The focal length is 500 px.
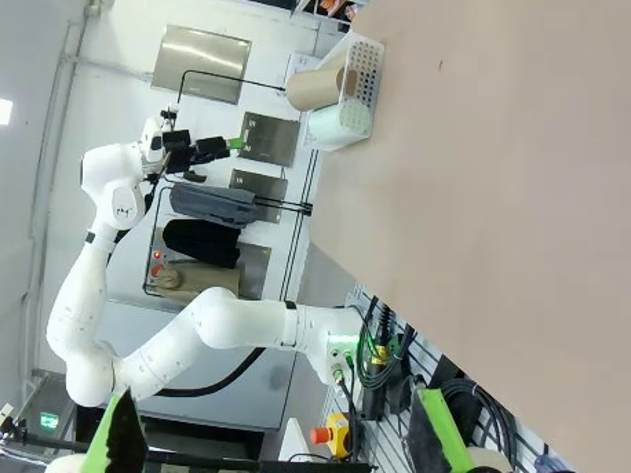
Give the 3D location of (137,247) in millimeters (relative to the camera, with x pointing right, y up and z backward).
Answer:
(-1584, -94, -4239)

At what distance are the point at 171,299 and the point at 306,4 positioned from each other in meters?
2.69

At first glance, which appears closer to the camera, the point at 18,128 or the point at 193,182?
the point at 18,128

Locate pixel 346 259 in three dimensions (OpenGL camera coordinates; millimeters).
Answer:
(60, -45, -960)

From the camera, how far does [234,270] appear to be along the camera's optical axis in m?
4.34

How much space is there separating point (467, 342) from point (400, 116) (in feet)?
1.41

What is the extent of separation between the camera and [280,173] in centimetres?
438.4

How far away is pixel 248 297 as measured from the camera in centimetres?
451.5

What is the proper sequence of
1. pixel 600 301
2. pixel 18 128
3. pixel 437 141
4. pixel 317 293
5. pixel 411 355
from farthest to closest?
pixel 317 293
pixel 18 128
pixel 411 355
pixel 437 141
pixel 600 301

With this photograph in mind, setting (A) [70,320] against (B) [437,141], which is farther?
(A) [70,320]

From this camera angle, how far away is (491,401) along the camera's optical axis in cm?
64.5

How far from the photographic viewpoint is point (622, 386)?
297 millimetres

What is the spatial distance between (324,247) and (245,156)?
3338mm

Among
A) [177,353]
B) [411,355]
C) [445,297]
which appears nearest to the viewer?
[445,297]

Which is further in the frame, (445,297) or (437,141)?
(437,141)

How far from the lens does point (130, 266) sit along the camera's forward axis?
13.948 ft

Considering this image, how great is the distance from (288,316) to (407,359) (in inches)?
11.75

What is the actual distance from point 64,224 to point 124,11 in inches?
78.19

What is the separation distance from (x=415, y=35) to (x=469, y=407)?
603 mm

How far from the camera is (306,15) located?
4.19 meters

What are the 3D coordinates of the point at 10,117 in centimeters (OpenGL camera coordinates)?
(-211.3, 84.5, -295.5)

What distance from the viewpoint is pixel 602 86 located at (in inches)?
14.28

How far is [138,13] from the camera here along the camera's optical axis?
12.860ft
